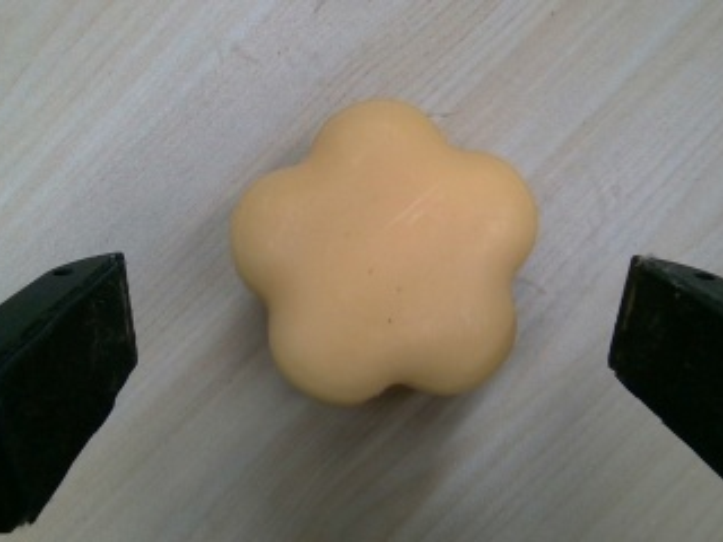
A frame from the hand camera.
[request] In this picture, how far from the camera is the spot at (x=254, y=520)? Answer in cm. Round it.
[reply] 12 centimeters
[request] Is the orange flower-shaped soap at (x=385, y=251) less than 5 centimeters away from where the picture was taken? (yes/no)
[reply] no
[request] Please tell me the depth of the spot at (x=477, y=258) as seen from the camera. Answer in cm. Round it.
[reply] 10 centimeters
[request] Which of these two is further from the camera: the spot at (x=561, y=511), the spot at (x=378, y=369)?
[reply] the spot at (x=561, y=511)
